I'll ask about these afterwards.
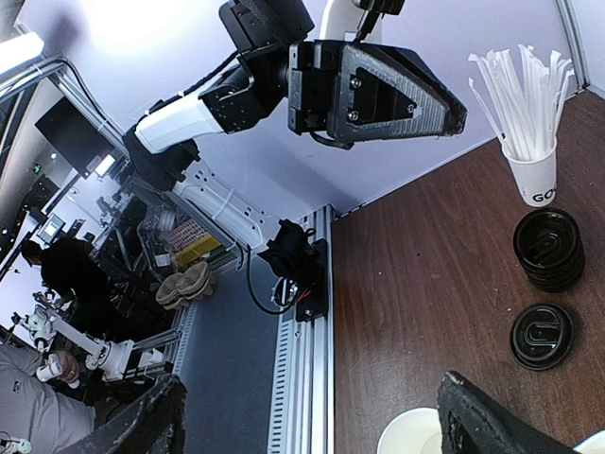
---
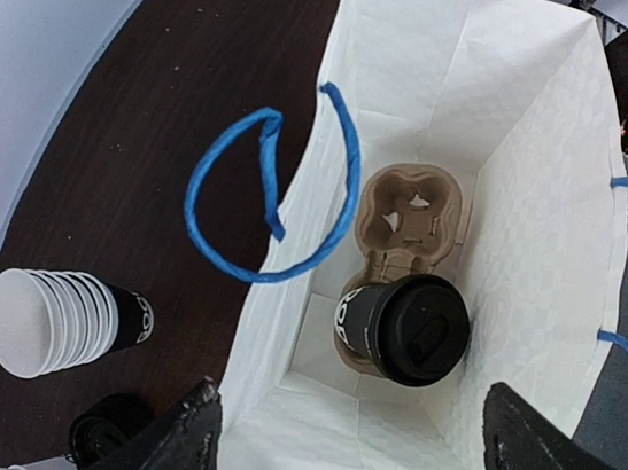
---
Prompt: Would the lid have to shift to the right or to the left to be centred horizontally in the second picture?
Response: left

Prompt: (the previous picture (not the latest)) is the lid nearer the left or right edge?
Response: right

